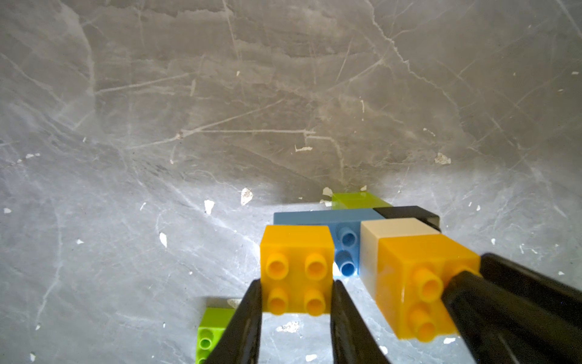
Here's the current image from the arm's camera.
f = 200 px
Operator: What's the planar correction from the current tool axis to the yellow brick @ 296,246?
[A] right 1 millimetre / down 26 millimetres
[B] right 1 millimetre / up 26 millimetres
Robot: [B] right 1 millimetre / up 26 millimetres
